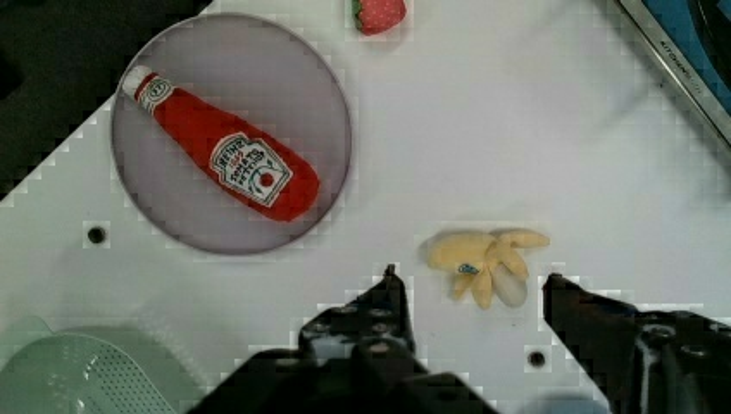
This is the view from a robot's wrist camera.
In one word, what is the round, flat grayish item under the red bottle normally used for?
Serving
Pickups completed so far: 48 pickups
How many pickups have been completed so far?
48 pickups
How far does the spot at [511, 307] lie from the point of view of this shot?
It's about 57.7 cm away.
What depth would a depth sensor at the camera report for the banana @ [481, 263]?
Approximately 56.3 cm.
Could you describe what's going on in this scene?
A black two-fingered gripper is held over a white tabletop, with a small yellow toy that looks like a partly peeled banana between its fingertips. A red bottle-shaped item with a Heinz label lies on a round grayish plate, and part of a strawberry shows at the top edge. A pale green item with small holes sits in the lower left corner, and a blue and silver object is in the upper right.
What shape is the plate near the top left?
Round, like a circle.
